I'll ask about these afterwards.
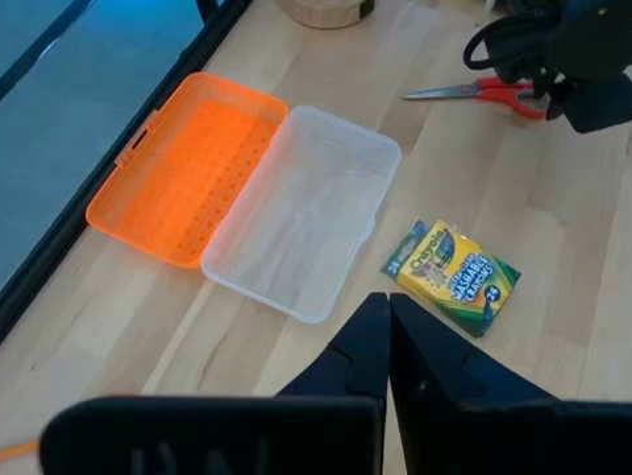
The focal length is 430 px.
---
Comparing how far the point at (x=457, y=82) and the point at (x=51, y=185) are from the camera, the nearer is the point at (x=457, y=82).
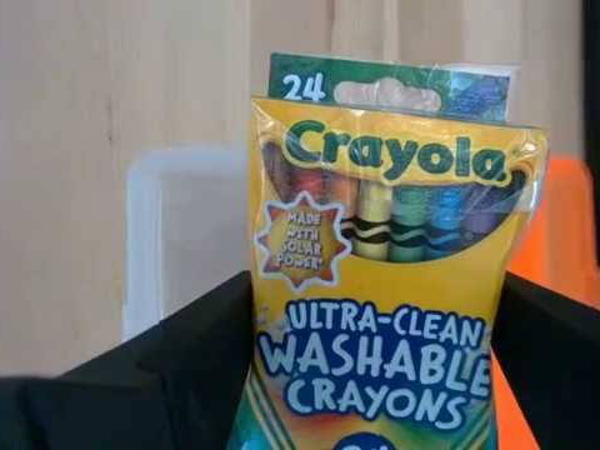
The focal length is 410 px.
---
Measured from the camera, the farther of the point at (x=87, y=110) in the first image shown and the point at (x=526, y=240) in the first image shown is the point at (x=87, y=110) in the first image shown.
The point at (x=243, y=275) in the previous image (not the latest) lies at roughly 17.4 inches from the camera.
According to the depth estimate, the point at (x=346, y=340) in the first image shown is 3.0 inches from the camera.
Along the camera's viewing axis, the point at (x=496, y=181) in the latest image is 3.4 inches out.
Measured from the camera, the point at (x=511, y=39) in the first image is 14.5 inches away.
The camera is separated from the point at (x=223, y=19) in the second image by 9.3 inches.
